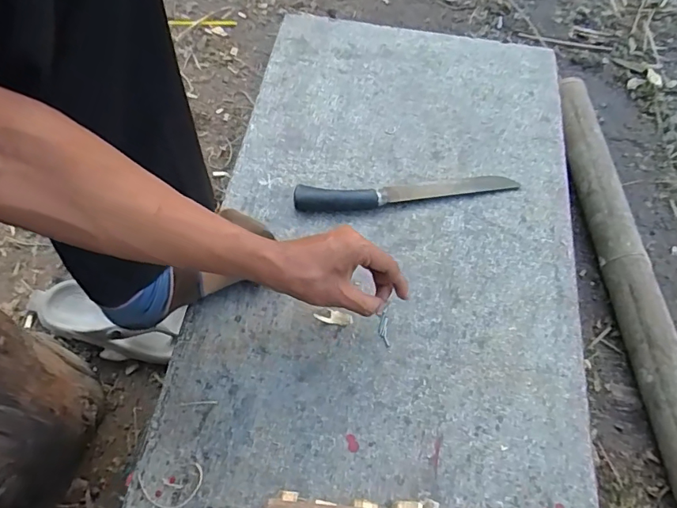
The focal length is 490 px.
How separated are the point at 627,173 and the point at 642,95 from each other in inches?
8.98

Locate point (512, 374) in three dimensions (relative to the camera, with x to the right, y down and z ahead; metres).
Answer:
(0.190, 0.132, 0.534)

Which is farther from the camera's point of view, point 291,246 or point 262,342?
point 262,342

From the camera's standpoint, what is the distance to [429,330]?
0.556 m

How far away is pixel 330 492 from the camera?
47.2cm

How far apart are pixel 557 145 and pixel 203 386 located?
566 millimetres

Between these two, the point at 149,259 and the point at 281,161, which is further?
the point at 281,161

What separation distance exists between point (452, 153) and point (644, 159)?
629 millimetres

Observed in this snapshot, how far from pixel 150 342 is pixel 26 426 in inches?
9.12

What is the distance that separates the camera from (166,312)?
0.563 m

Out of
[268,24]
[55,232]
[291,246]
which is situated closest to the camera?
[55,232]

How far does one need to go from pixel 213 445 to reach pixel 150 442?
0.063 meters

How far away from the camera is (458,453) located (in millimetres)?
493

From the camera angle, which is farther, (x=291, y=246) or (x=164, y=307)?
(x=164, y=307)

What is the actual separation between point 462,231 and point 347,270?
0.790 ft

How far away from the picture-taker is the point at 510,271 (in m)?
0.599

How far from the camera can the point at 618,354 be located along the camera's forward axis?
0.837m

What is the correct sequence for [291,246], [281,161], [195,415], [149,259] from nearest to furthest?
[149,259]
[291,246]
[195,415]
[281,161]

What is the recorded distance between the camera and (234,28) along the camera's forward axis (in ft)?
3.976

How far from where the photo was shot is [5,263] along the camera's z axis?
0.869 metres

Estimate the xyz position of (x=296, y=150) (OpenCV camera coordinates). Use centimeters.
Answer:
(-5.9, -14.3, 67.7)

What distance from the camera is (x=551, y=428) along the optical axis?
0.508 meters

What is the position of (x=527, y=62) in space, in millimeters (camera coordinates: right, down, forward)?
(300, -304, 772)
